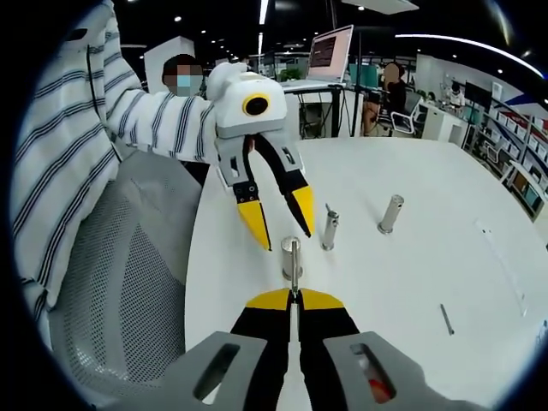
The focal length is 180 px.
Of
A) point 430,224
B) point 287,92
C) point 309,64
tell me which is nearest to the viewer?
point 430,224

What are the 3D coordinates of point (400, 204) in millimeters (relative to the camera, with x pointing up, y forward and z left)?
(8, 214, -157)

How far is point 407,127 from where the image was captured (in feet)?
5.873

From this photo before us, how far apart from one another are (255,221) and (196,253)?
5.89 inches

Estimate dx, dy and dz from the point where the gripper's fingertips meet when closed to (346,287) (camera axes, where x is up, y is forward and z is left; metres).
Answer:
(-0.032, 0.075, -0.070)

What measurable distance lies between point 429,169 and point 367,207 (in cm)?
32.0

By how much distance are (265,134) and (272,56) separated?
529.3cm

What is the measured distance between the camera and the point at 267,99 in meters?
0.149

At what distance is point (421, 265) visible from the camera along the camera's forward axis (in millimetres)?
205

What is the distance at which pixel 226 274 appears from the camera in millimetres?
222

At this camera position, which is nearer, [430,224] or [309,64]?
[430,224]

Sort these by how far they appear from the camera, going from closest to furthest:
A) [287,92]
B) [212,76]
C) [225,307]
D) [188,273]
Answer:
[212,76], [225,307], [188,273], [287,92]

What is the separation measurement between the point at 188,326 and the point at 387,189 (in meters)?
0.416

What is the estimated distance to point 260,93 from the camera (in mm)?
141

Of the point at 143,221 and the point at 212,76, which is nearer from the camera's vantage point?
the point at 212,76

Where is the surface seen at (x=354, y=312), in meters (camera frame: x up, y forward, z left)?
(-0.118, 0.175, -0.078)

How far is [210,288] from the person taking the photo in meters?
0.207

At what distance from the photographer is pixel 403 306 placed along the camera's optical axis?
16.7cm

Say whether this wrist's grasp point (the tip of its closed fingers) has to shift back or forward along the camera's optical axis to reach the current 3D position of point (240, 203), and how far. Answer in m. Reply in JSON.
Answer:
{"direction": "forward", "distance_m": 0.038}

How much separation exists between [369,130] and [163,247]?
97.61 inches

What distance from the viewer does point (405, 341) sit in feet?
0.440

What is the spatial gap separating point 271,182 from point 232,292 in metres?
0.233

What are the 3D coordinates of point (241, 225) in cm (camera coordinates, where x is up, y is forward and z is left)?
(-2.4, 28.6, 7.0)

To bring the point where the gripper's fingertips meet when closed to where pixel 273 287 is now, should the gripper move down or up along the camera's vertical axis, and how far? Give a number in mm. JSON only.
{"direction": "down", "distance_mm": 32}

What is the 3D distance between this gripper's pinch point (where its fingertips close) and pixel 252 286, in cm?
10.1

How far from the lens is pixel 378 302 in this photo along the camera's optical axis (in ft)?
0.587

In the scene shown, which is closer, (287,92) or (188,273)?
(188,273)
